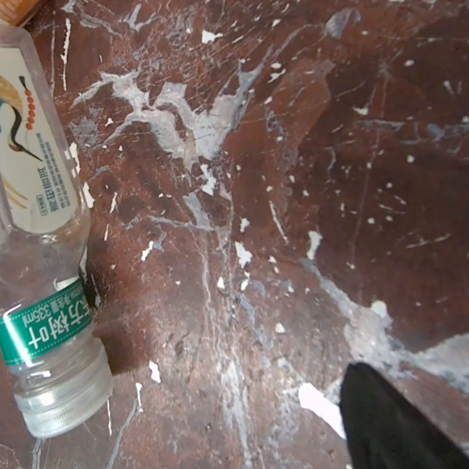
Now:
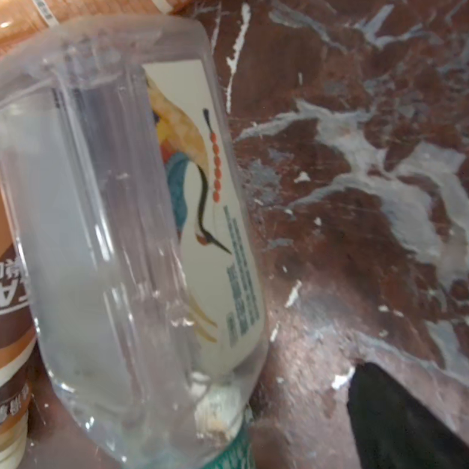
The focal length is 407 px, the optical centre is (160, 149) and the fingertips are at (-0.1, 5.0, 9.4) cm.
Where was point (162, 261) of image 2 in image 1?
out of view
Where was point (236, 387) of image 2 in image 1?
[57, 249]
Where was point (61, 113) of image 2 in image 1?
out of view
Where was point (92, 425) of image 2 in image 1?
out of view
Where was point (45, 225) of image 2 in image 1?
out of view
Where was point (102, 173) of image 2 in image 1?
out of view
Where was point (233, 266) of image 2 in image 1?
[44, 169]
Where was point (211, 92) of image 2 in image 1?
[28, 68]
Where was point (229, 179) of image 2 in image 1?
[44, 119]
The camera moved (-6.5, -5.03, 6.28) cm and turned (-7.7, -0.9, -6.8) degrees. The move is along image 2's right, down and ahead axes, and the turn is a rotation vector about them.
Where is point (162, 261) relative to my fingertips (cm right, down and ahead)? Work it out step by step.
In image 1: out of view, so can't triangulate
Depth by eye ≈ 9.3 cm
Right of the camera ≈ 0.1 cm
Down from the camera ≈ 2.4 cm
From the fingertips = (right, down, depth) − fingertips = (0.1, 2.4, 9.3) − (-0.1, 5.0, 9.4) = (0.2, -2.6, -0.1) cm
Between the fingers? no
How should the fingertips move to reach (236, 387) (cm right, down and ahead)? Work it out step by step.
In image 1: (57, 249)
Lens distortion: small
Corrected for the turn = (57, 249) rotated by (7.7, 0.9, 6.8) degrees = (58, 180)
Disparity in y = 180 − 387 = -207 px
Pixels from centre = 180 − 149 = 31 px
Depth = (focal length × move down − pixels from centre × move ahead) ÷ disparity = (407 × (-5.03) − 31 × 6.28) ÷ (-207) = (-2047.21 − 194.68) ÷ (-207) = -2241.89 ÷ (-207) = 10.8 cm
Right of the camera ≈ 2.0 cm
Down from the camera ≈ 5.9 cm
From the fingertips = (right, down, depth) − fingertips = (2.0, 5.9, 10.8) − (-0.1, 5.0, 9.4) = (2.1, 0.9, 1.4) cm
Between the fingers? maybe
